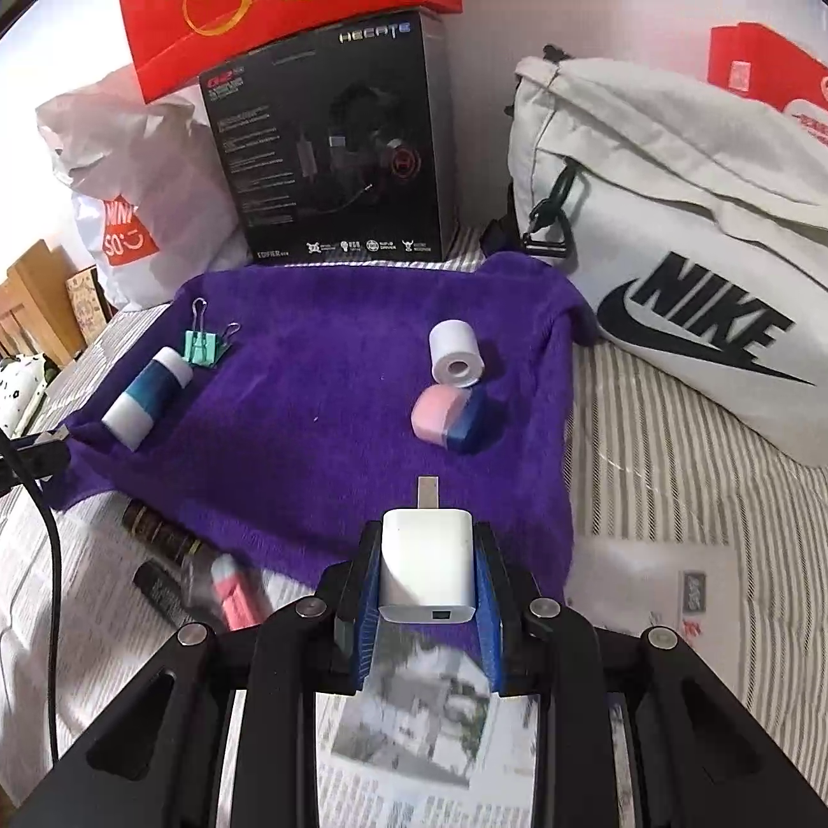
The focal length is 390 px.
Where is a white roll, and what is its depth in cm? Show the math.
Location: (456, 357)
Edges: (431, 356), (479, 352)
Apparent size = √((479 - 431)² + (356 - 352)²) = 48 px
Physical size ≈ 2.7 cm
Distance from the camera = focal length · physical size / apparent size = 390 · 2.7 / 48 = 21.9 cm
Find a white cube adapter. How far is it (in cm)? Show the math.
Location: (428, 585)
Edges: (381, 550), (473, 550)
Apparent size = 473 - 381 = 92 px
Physical size ≈ 2.4 cm
Distance from the camera = focal length · physical size / apparent size = 390 · 2.4 / 92 = 10.2 cm
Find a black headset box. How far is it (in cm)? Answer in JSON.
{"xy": [332, 121], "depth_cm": 23.6}
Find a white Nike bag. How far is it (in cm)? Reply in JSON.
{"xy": [736, 254], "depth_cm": 14.2}
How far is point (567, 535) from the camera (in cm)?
14.7
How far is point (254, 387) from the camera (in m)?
0.25
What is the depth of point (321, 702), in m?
0.14
